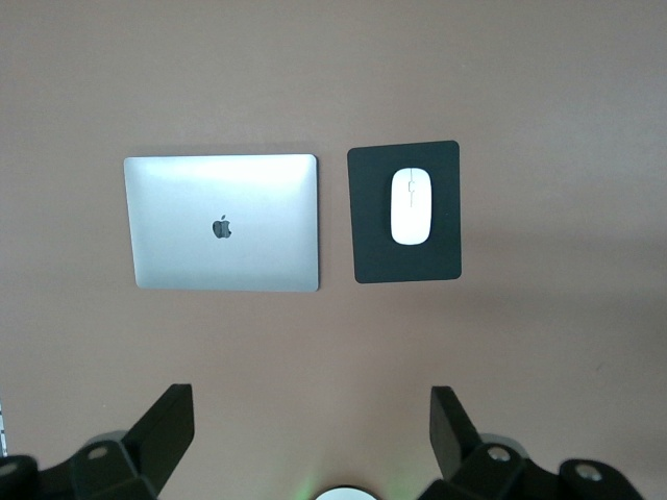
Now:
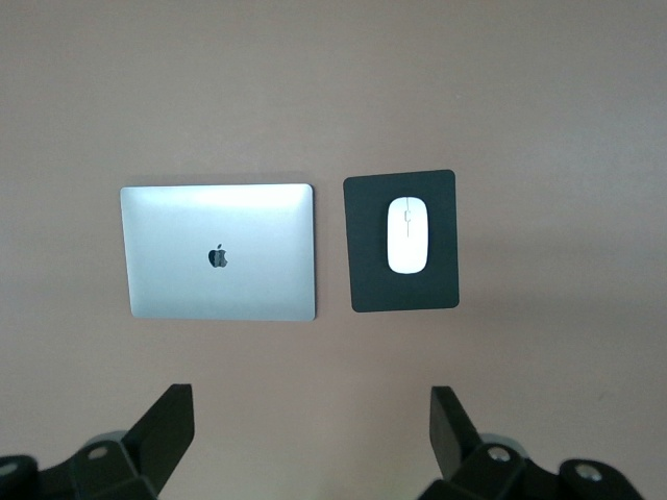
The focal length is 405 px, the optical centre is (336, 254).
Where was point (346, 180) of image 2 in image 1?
[350, 151]
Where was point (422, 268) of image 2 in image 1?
[425, 239]
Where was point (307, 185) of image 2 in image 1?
[311, 156]
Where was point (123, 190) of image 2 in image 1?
[126, 160]
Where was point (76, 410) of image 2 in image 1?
[82, 380]
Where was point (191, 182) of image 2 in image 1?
[194, 153]
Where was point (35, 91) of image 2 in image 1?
[36, 58]
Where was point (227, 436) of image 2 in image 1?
[231, 406]
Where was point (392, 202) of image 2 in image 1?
[396, 173]
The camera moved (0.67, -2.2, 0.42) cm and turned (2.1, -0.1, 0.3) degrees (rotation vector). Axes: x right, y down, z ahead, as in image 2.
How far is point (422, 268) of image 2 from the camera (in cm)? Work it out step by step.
Match in image 1: (425, 239)
Lens distortion: small
Corrected for the turn = (425, 239) rotated by (-2.1, 0.1, -0.3) degrees = (426, 253)
Disparity in y = 253 - 268 = -15 px
Pixels from centre = 253 - 254 = -1 px
Depth = (focal length * move down - pixels from centre * move ahead) / disparity = (405 * (-2.2) - (-1) * 0.42) / (-15) = (-891 - (-0.42)) / (-15) = -890.58 / (-15) = 59.4 cm
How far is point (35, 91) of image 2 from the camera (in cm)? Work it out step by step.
Match in image 1: (36, 58)
Lens distortion: small
Corrected for the turn = (36, 58) rotated by (-2.1, 0.1, -0.3) degrees = (41, 78)
Disparity in y = 78 - 91 = -13 px
Pixels from centre = 78 - 254 = -176 px
Depth = (focal length * move down - pixels from centre * move ahead) / disparity = (405 * (-2.2) - (-176) * 0.42) / (-13) = (-891 - (-73.92)) / (-13) = -817.08 / (-13) = 62.9 cm
